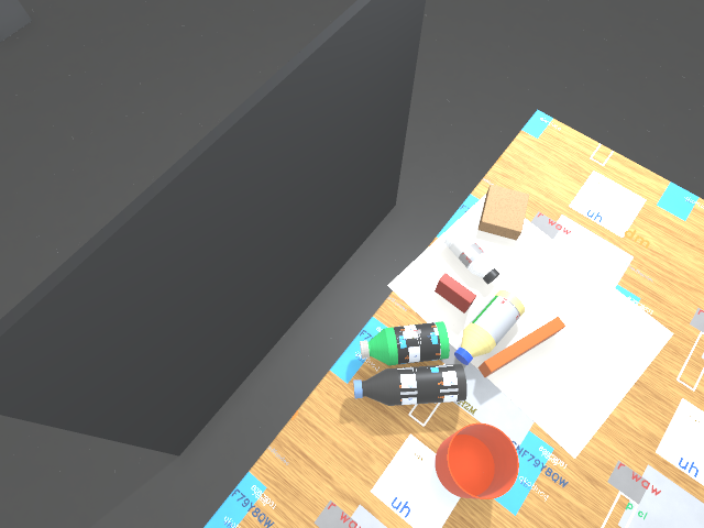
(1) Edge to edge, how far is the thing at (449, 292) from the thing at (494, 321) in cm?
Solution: 1.9
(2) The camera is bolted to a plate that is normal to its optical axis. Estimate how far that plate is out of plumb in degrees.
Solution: 65
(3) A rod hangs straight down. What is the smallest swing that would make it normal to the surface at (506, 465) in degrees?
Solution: 90
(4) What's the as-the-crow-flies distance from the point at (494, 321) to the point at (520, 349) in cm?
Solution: 6.3
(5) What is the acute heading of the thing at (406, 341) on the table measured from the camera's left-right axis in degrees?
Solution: 7
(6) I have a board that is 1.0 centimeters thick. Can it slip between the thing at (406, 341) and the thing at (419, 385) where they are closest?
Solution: no
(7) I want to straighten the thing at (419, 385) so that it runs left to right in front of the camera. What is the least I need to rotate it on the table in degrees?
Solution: 4
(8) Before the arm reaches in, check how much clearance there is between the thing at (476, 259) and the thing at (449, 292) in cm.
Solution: 4.8
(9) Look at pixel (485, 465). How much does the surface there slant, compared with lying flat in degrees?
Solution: 0
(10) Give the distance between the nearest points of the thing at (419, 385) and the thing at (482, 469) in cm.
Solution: 4.8
